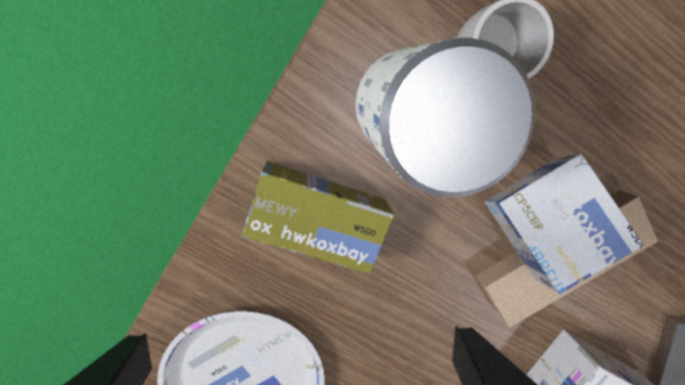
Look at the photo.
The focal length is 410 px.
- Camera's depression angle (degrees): 73
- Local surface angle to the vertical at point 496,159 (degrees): 90
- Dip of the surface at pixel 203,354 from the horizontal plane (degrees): 0
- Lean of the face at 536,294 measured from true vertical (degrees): 90
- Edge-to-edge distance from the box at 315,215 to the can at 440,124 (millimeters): 34
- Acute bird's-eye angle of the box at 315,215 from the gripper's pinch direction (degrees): 20
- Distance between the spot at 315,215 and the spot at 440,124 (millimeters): 117
